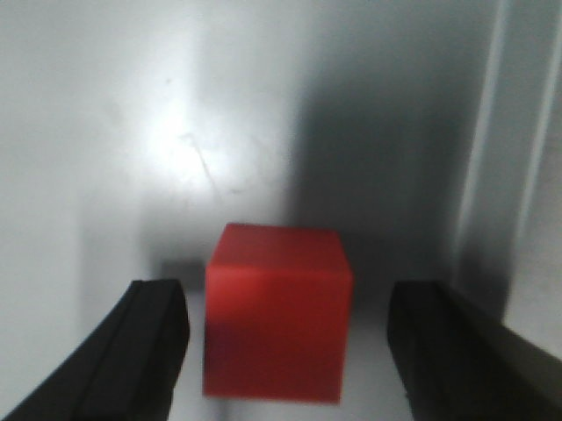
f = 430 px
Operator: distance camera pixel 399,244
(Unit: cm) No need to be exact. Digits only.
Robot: 14
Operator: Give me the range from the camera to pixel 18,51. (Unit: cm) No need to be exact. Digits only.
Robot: 13
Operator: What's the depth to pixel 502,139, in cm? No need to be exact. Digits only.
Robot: 13
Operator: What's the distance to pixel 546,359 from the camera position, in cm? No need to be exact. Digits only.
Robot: 9
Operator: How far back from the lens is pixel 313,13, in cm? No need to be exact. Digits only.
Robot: 13
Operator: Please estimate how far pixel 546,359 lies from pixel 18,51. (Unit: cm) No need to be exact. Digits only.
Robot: 16
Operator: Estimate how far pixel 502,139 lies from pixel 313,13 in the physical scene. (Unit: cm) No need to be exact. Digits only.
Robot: 7
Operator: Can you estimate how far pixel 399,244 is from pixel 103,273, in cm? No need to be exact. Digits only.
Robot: 10
